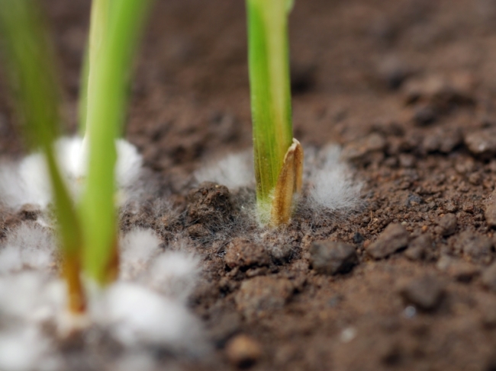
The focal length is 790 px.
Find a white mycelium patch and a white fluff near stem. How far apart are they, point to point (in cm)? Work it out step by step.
White mycelium patch: at (317, 178), depth ≈ 8.6 cm
White fluff near stem: at (330, 181), depth ≈ 8.5 cm
Gap in the image plane ≈ 0.1 cm
Depth gap = 8.6 − 8.5 = 0.1 cm
Straight-line distance = √(gap in the image plane² + depth gap²) = √(0.1² + 0.1²) = 0.1 cm
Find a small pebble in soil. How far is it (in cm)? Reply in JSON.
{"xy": [262, 295], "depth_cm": 7.0}
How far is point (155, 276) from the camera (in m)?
0.071
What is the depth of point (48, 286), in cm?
7.0
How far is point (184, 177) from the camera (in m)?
0.091
